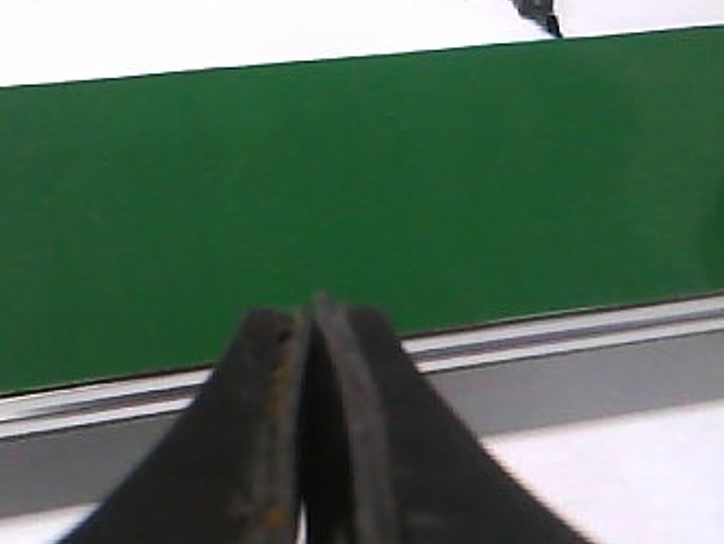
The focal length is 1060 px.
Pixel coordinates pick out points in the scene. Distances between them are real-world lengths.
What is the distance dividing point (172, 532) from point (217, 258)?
30.8 centimetres

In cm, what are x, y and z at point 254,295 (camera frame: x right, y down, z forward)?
(-3.7, 0.8, 36.9)

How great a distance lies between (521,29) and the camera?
60.4cm

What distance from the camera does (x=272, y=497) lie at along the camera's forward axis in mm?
78

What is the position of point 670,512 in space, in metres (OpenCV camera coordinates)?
(0.113, 0.087, 0.413)

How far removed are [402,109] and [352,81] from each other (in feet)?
0.086

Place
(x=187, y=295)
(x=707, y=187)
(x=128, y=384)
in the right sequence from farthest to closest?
1. (x=707, y=187)
2. (x=187, y=295)
3. (x=128, y=384)

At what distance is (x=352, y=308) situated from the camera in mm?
114

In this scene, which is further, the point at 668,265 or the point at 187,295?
the point at 668,265

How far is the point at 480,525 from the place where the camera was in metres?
0.075

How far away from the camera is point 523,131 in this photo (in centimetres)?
43.8

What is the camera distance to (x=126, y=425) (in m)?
0.410

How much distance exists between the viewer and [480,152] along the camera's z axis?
42.7 centimetres

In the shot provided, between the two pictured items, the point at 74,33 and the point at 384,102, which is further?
the point at 74,33

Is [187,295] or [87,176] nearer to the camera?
[187,295]

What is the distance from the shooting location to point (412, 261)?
15.21 inches

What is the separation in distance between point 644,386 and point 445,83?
5.84 inches

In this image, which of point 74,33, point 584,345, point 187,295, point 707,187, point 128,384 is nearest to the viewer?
point 128,384

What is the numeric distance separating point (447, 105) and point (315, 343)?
0.345 meters

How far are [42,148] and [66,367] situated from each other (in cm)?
10.4

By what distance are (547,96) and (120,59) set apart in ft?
0.760

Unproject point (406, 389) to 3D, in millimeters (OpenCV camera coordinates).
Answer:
(4, 10, 97)

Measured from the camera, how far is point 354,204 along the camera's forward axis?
402 mm
